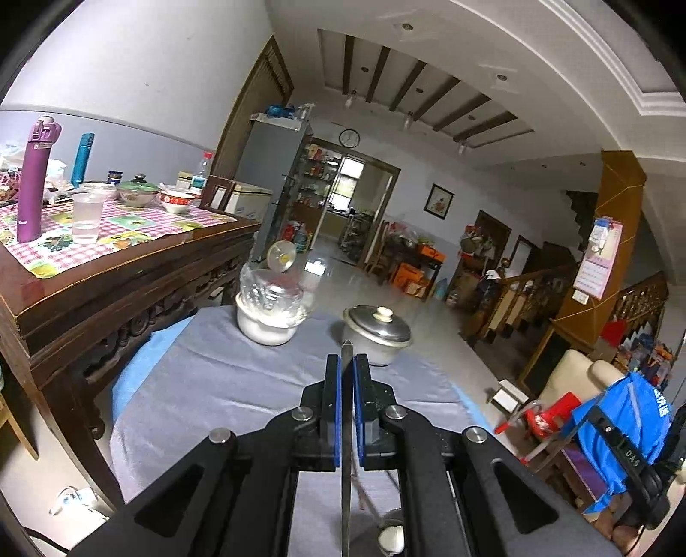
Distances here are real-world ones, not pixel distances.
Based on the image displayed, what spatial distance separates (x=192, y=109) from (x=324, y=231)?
3.856 m

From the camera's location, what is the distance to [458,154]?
4061 mm

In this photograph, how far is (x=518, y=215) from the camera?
15.226 feet

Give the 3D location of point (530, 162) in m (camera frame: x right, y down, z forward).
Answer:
(3.028, -2.134, 3.044)

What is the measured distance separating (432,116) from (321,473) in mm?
4241

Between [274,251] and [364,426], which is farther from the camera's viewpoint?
[274,251]

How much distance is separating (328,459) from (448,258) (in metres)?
5.402

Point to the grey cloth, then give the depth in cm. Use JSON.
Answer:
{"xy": [206, 386], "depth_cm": 42.0}

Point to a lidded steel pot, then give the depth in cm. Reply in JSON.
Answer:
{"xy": [377, 332], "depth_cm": 69.0}

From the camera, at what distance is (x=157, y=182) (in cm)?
141.2

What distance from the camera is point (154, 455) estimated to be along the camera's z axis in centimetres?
24.6

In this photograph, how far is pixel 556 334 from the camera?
1.788 meters

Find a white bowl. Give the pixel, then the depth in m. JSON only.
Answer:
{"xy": [269, 328], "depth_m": 0.589}

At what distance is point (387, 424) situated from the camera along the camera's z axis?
0.075 meters

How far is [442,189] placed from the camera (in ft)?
14.863

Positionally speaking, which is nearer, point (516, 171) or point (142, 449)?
point (142, 449)

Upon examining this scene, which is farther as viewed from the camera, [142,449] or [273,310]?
[273,310]

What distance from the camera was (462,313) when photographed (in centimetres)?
461.2

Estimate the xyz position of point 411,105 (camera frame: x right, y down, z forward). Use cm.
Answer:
(100.0, -273.0, 298.6)

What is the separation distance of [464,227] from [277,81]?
13.912ft
